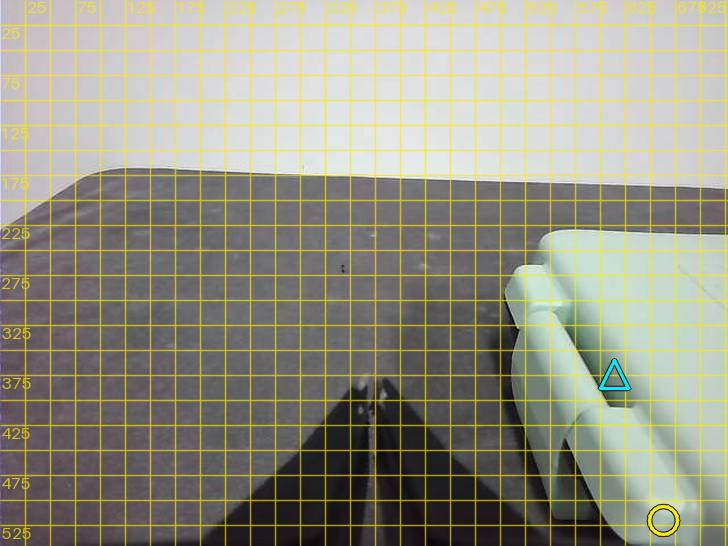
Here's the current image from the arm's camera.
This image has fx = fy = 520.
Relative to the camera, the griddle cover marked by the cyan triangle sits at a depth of 231 mm.
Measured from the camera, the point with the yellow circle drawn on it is 172 mm away.
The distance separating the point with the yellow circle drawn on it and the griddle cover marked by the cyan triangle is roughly 71 mm.
